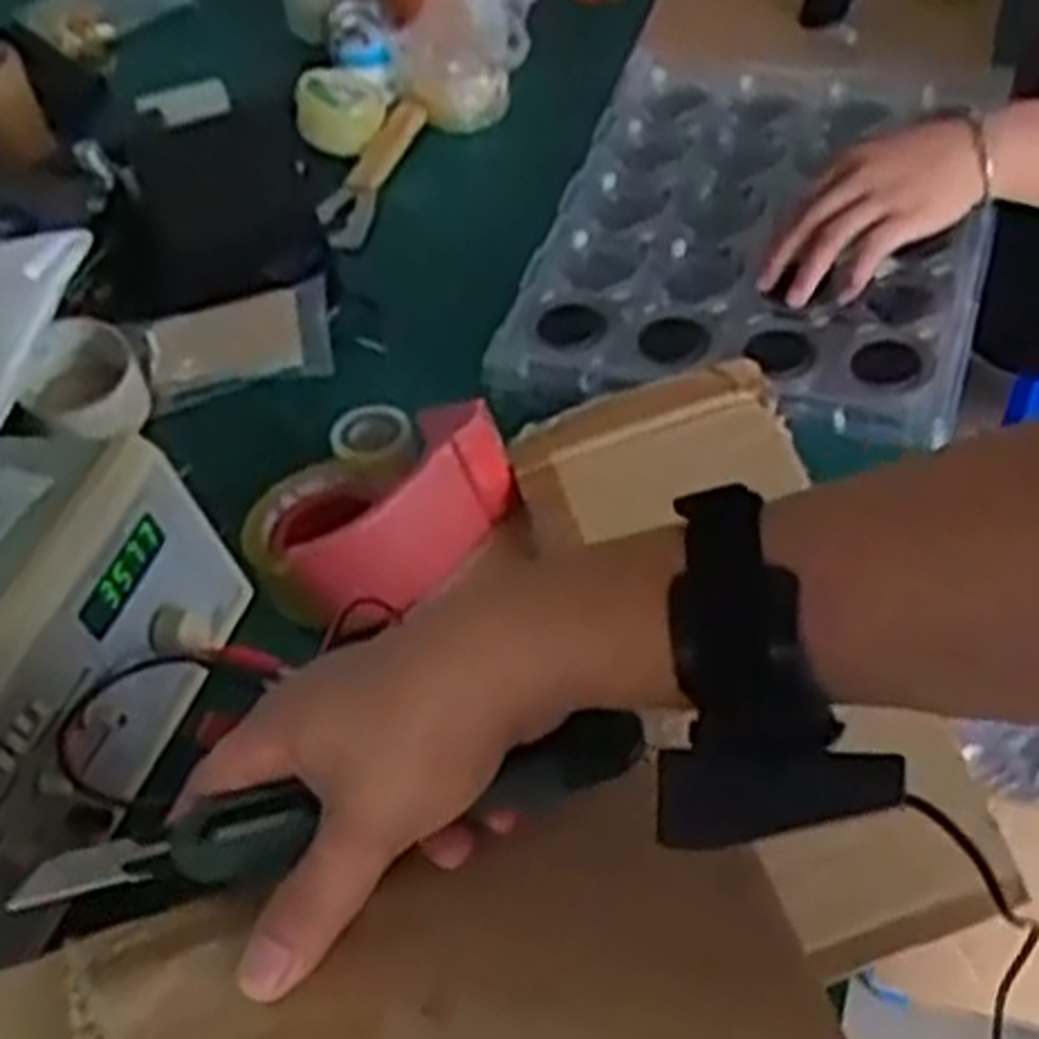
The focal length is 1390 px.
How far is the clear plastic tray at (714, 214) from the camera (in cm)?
100.9
